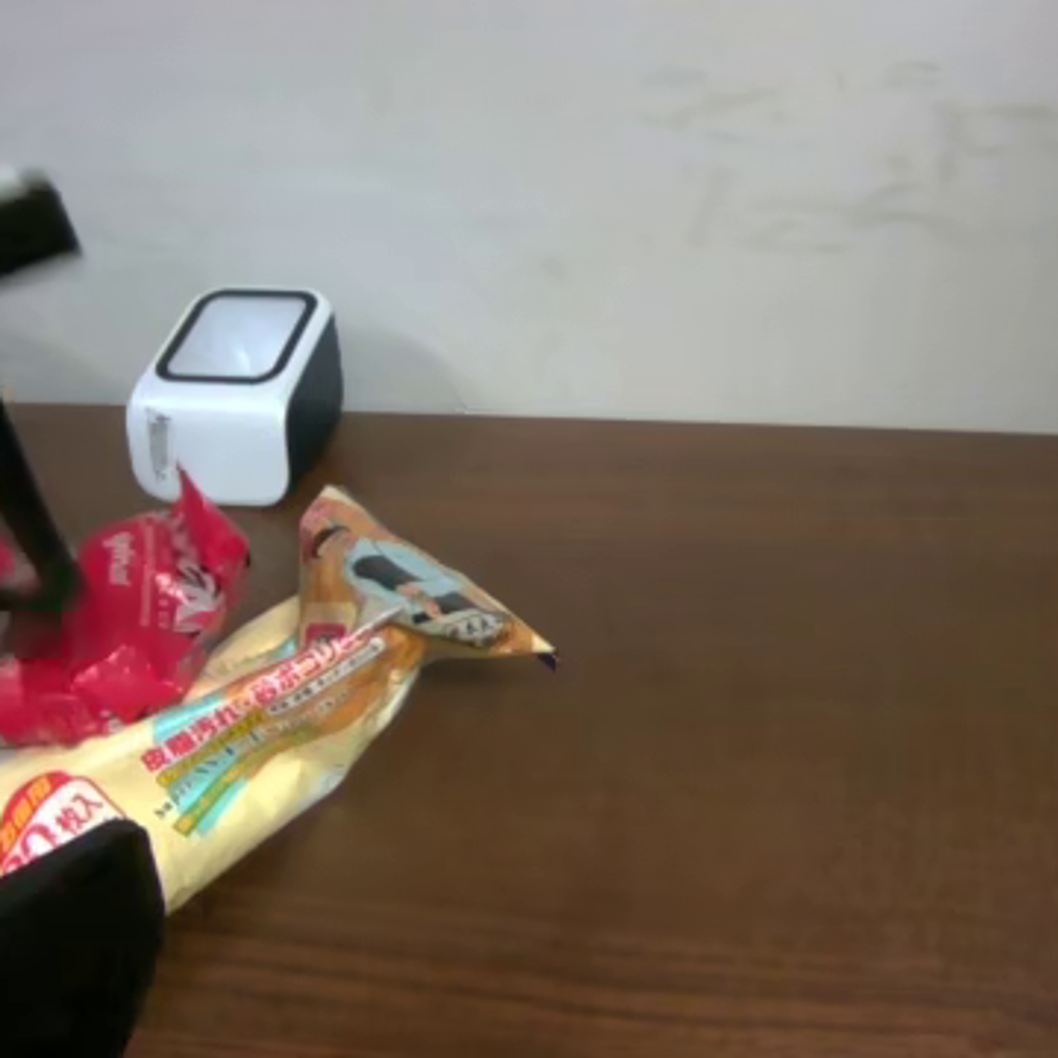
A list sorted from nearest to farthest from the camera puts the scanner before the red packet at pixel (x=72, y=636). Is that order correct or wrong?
wrong
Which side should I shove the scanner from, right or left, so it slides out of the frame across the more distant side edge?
left
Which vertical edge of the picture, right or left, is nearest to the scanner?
left
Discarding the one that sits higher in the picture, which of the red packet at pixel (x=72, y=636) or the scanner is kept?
the red packet
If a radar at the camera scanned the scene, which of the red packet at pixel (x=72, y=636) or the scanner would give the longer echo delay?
the scanner
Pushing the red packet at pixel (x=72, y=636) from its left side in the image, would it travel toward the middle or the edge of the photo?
the middle
